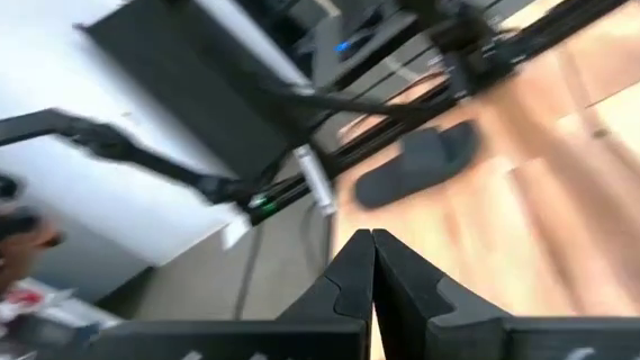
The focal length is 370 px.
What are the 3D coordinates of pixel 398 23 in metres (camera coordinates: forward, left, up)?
(1.011, -0.221, 0.438)

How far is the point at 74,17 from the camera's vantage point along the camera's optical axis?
3009 mm

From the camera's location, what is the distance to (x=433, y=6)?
0.56 m

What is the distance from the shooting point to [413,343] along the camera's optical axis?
2.59 inches

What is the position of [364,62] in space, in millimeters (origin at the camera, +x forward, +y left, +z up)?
(1055, -132, 340)

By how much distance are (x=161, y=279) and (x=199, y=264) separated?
0.72 meters

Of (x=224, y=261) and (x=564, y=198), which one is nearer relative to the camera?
(x=564, y=198)

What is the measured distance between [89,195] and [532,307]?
3.89m

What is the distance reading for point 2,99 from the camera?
2.99m

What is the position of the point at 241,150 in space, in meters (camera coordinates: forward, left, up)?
(3.518, 0.741, 0.281)

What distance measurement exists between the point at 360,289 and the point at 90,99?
11.986ft

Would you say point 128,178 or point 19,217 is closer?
point 19,217

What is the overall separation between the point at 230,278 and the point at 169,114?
1.59m

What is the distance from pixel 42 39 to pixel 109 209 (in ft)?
4.97

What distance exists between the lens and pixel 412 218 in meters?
0.57

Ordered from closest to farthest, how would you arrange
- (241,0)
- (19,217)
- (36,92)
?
(19,217) < (36,92) < (241,0)

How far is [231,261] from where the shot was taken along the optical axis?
9.873ft

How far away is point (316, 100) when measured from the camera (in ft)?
2.36

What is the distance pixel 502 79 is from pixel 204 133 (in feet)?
10.25

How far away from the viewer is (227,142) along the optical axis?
3477 mm

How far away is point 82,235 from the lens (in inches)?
146.66

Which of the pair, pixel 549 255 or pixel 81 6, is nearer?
pixel 549 255

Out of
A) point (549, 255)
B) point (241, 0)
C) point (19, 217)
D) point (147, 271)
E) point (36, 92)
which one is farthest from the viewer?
point (147, 271)
